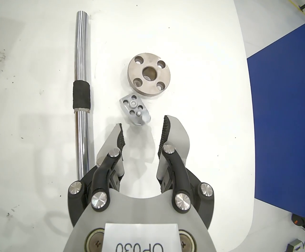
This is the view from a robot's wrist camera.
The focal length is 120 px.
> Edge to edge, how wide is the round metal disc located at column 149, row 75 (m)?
About 0.057 m.
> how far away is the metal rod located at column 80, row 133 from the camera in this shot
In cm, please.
About 13.3 cm.
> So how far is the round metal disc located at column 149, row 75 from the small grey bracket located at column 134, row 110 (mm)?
About 50 mm.
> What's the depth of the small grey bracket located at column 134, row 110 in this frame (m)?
About 0.153 m.
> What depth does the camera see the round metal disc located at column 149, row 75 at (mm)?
About 152 mm.
